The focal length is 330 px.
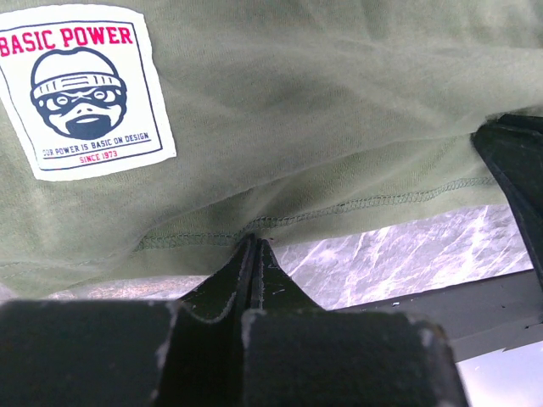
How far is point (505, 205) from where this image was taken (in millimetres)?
201

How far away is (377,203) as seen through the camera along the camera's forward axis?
163mm

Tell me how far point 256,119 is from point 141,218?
2.22 inches

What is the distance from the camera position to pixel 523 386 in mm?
469

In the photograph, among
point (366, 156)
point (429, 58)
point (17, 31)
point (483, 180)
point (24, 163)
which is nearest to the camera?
point (17, 31)

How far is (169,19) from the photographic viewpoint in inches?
3.66

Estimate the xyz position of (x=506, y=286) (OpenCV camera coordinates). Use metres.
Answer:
(0.191, 0.065, 0.265)

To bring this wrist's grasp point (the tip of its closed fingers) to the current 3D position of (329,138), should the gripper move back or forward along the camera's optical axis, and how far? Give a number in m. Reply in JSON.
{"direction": "back", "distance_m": 0.025}

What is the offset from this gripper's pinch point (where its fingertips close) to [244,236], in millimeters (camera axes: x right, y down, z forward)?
(-5, -4, -1)

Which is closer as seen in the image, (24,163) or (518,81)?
(24,163)

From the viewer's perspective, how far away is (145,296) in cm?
15.5

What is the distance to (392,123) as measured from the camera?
126mm

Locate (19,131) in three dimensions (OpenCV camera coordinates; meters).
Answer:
(-0.070, -0.021, 0.091)

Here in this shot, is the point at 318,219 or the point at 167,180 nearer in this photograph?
the point at 167,180

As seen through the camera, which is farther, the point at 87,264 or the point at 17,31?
the point at 87,264

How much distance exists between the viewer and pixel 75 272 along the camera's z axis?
0.134 meters

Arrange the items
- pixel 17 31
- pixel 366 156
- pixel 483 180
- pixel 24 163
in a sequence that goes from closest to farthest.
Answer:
pixel 17 31 → pixel 24 163 → pixel 366 156 → pixel 483 180

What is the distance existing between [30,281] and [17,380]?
12.3 centimetres

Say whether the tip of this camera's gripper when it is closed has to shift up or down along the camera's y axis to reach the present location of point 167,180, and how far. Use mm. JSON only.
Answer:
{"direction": "up", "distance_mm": 27}

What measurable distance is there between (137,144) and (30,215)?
1.87 inches

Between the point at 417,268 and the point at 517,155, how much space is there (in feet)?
0.322

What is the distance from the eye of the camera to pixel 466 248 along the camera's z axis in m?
0.215

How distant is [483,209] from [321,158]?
12.7 cm

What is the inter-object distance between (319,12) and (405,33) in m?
0.035

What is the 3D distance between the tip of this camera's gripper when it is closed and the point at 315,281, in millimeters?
53

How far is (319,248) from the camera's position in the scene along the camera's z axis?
17.0 centimetres

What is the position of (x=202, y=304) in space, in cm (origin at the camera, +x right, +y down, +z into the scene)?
(-1.6, 2.3, 7.6)
